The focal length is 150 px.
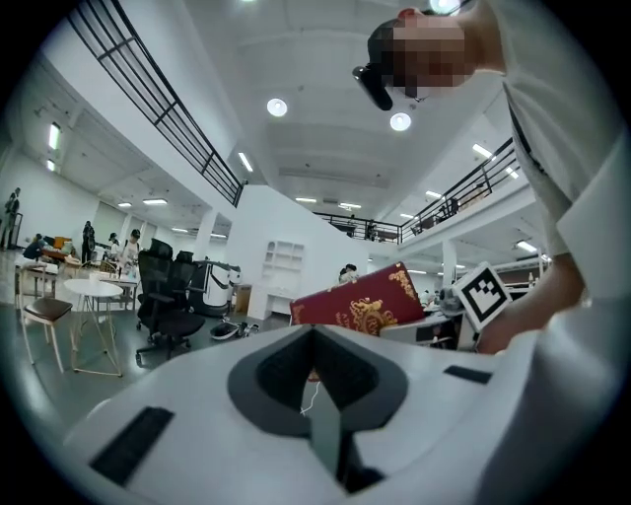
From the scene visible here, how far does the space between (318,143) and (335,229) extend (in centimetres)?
389.7

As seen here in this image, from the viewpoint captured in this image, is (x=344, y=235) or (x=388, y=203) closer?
(x=344, y=235)

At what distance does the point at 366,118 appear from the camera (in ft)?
12.379

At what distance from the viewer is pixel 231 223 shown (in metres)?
4.186

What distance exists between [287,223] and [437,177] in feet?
21.573

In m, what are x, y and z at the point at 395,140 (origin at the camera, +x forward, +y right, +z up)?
(4.266, 2.952, 4.074)

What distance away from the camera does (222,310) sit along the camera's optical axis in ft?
8.260

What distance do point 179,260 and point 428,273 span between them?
1033.9 cm

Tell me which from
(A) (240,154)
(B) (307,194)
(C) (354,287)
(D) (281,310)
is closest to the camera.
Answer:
(C) (354,287)

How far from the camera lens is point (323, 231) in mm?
3988

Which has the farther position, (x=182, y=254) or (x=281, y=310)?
(x=281, y=310)

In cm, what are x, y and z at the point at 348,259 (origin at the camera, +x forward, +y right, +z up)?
(387.7, 89.6, -20.3)

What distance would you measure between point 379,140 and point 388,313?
643.1 cm

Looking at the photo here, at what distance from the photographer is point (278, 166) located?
6690 mm

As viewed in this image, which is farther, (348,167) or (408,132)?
(348,167)

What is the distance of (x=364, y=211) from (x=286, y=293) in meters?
7.901

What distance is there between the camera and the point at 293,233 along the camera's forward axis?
394.7cm

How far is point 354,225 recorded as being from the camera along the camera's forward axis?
6.257m

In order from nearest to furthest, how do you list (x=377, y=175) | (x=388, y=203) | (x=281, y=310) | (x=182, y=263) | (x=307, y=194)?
(x=182, y=263) < (x=281, y=310) < (x=377, y=175) < (x=388, y=203) < (x=307, y=194)

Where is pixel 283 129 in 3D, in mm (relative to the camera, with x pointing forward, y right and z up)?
(4629, -1179, 4642)

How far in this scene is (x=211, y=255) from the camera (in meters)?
6.389

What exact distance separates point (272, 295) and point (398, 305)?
358.7cm

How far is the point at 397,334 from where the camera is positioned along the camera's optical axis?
0.581 ft
